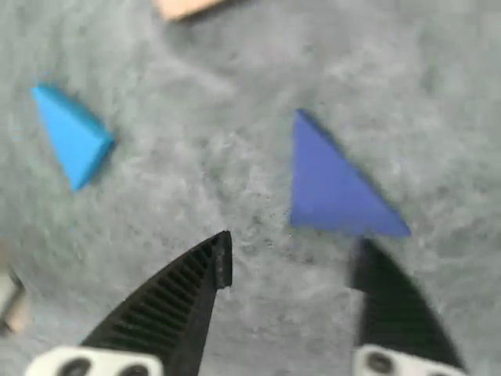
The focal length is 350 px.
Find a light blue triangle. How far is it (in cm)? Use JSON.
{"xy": [74, 141], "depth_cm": 14.4}
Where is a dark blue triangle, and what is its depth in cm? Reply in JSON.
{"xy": [333, 189], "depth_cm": 14.3}
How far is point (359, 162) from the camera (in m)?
0.14
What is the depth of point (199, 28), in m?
0.12
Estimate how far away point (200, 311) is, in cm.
9.7
